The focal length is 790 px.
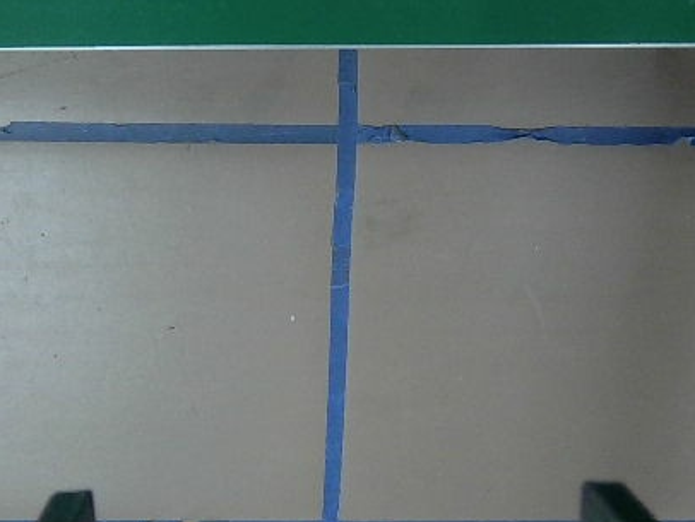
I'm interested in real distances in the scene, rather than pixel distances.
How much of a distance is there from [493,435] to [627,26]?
0.247 meters

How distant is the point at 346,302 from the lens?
1.451ft

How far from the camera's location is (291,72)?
40.0cm

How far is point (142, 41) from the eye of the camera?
319 millimetres

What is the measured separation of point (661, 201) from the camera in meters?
0.440

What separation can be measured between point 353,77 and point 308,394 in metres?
0.181

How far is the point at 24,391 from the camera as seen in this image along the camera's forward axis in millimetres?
442

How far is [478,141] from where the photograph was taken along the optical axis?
420 mm

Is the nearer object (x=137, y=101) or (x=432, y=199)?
(x=137, y=101)

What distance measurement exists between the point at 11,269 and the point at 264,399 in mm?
159

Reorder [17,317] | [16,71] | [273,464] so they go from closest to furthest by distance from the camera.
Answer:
1. [16,71]
2. [17,317]
3. [273,464]

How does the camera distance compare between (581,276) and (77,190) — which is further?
(581,276)

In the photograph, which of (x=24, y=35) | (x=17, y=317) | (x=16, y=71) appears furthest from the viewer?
(x=17, y=317)

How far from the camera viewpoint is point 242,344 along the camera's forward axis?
1.460ft

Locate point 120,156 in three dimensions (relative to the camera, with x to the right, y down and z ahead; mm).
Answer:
(-119, -55, 405)

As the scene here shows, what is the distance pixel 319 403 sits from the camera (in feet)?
1.512

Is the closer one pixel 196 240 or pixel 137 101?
pixel 137 101

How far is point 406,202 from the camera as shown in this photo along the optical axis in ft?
1.403

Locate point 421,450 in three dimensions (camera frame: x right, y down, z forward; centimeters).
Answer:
(4.3, 11.1, 47.7)

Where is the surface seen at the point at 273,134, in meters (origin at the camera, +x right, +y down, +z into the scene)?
(-0.039, -0.066, 0.409)

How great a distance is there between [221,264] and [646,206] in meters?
0.232

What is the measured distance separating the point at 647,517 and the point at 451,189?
0.302 m

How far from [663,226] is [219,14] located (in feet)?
0.885
